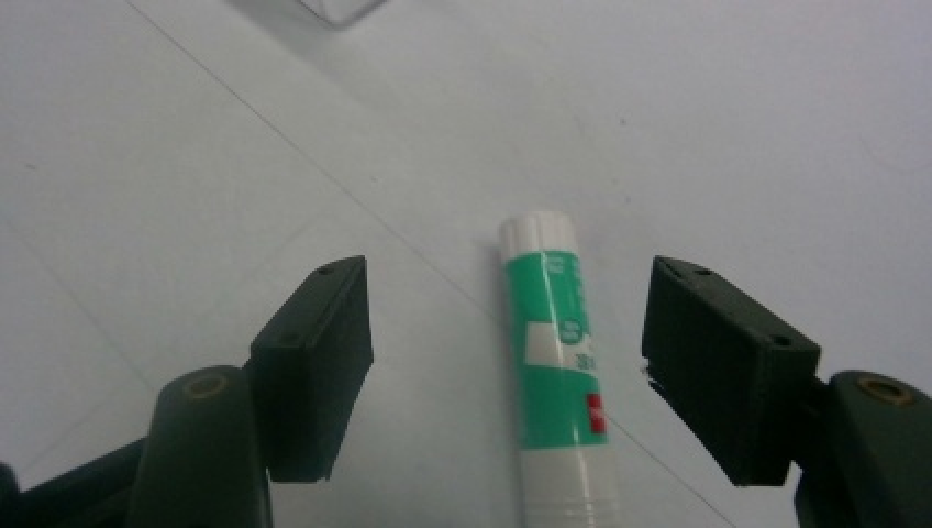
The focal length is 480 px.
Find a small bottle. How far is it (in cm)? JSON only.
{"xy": [568, 456], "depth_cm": 12.9}
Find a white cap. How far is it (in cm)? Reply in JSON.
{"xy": [535, 232], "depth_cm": 15.3}
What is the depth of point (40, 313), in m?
0.16
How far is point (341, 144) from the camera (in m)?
0.19
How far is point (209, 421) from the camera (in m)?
0.06
